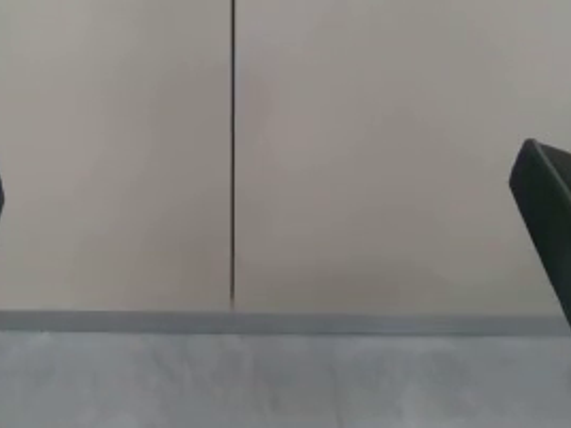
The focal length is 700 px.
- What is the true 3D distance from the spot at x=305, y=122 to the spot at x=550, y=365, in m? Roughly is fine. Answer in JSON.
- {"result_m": 0.49}
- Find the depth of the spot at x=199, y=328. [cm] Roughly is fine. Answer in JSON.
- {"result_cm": 85}
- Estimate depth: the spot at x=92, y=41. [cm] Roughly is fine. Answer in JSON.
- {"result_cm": 51}
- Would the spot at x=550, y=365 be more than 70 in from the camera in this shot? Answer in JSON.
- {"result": false}
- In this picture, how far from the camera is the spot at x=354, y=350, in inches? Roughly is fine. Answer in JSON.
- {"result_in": 34}
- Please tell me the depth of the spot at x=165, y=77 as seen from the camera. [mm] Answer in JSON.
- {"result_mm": 541}
